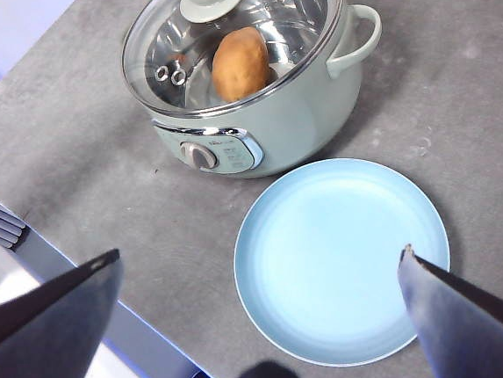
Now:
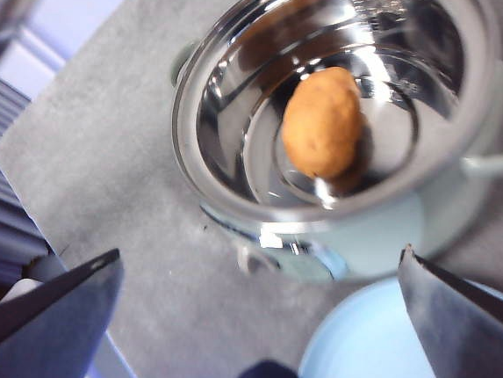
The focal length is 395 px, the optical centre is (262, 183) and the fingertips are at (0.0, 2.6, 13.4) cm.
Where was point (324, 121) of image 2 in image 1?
[241, 59]
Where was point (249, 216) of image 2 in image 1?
[191, 113]
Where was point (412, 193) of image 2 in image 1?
[294, 76]
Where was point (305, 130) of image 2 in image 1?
[228, 66]
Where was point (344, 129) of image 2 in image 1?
[256, 66]
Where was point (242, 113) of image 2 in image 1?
[183, 68]
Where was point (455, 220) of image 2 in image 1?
[335, 118]
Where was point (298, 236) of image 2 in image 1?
[229, 123]
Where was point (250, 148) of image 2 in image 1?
[189, 92]
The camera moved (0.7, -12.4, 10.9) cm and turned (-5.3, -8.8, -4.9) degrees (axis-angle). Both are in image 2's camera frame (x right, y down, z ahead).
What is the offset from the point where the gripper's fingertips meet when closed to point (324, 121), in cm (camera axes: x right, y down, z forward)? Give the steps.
In image 1: (241, 59)
Lens distortion: small
With the camera's turn undone = (241, 59) rotated by (5.3, 8.8, 4.9) degrees = (315, 18)
Shift in y = 18 - 121 = -103 px
Pixels from centre = 18 - 183 = -165 px
Depth = (focal length * move down - pixels from centre * move ahead) / shift = (395 * (-12.4) - (-165) * 10.9) / (-103) = (-4898 - (-1798.5)) / (-103) = -3099.5 / (-103) = 30.1 cm
Right of the camera = (x - centre x) * depth / focal length = (324 - 262) * 30.1 / 395 = 4.7 cm
Down from the camera = (y - centre y) * depth / focal length = (121 - 183) * 30.1 / 395 = -4.7 cm
Offset = (right, down, depth) - fingertips = (4.7, -4.7, 30.1) - (0.0, 2.6, 13.4) = (4.7, -7.3, 16.7) cm
Between the fingers? no
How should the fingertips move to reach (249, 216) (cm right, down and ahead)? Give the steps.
In image 1: (191, 113)
Lens distortion: small
With the camera's turn undone = (191, 113) rotated by (5.3, 8.8, 4.9) degrees = (259, 73)
Shift in y = 73 - 216 = -143 px
Pixels from centre = 73 - 183 = -110 px
Depth = (focal length * move down - pixels from centre * move ahead) / shift = (395 * (-12.4) - (-110) * 10.9) / (-143) = (-4898 - (-1199)) / (-143) = -3699 / (-143) = 25.9 cm
Right of the camera = (x - centre x) * depth / focal length = (249 - 262) * 25.9 / 395 = -0.9 cm
Down from the camera = (y - centre y) * depth / focal length = (216 - 183) * 25.9 / 395 = 2.2 cm
Offset = (right, down, depth) - fingertips = (-0.9, 2.2, 25.9) - (0.0, 2.6, 13.4) = (-0.9, -0.4, 12.5) cm
Between the fingers? no
